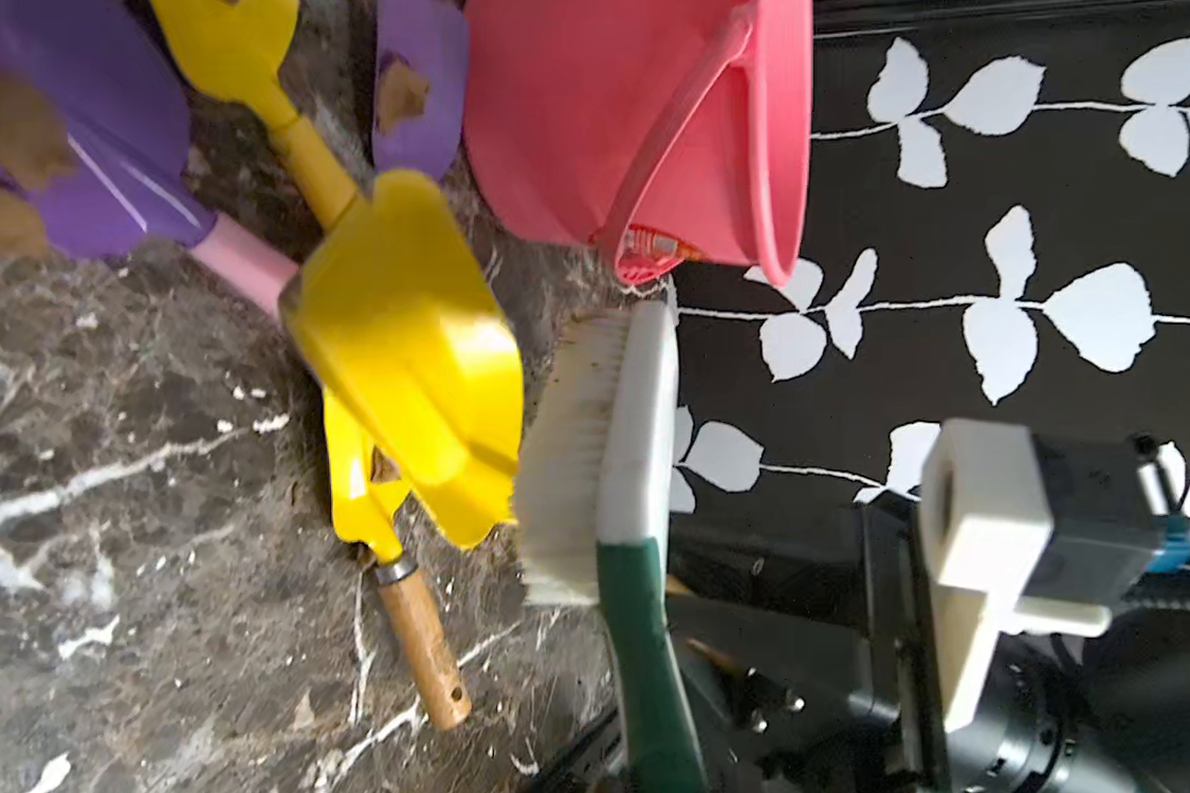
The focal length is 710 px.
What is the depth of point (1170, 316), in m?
0.744
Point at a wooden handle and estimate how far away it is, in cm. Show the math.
Pixel: (405, 595)
Edges: (400, 578), (456, 726)
Size in pixels = sqrt((456 - 400)^2 + (726 - 578)^2) = 158 px
Actual size ≈ 7.8 cm
Depth = focal length * actual size / size in pixels = 710 * 7.8 / 158 = 35.1 cm
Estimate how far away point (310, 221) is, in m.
0.305
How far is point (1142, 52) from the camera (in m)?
0.766
